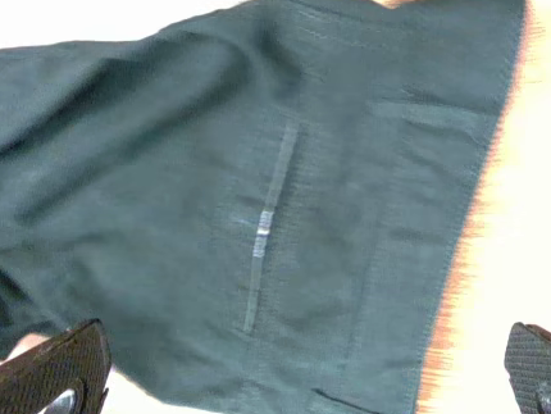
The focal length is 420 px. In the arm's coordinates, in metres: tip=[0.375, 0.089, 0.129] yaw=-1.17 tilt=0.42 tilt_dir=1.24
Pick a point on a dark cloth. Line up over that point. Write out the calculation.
Dark cloth: pixel (196, 183)
Spot straight below the gripper: (397, 217)
Gap right in the picture ≈ -0.128 m
Gap up in the picture ≈ 0.011 m
Picture right, in the arm's axes = (cos(yaw), sin(yaw)) = (cos(-1.17), sin(-1.17)) = (0.390, -0.921)
Picture up, in the arm's axes = (-sin(yaw), cos(yaw)) = (0.921, 0.390)
Move = gap right × picture right + gap up × picture up = -0.128 × (0.390, -0.921) + 0.011 × (0.921, 0.390) = (-0.040, 0.122) m
New position = tip + move = (0.375, 0.089) + (-0.040, 0.122) = (0.335, 0.211) m
Length of the move = √((-0.040)² + 0.122²) = 0.128 m
Already lined up (within 0.02 m)? 0.128 ≥ 0.02, so no
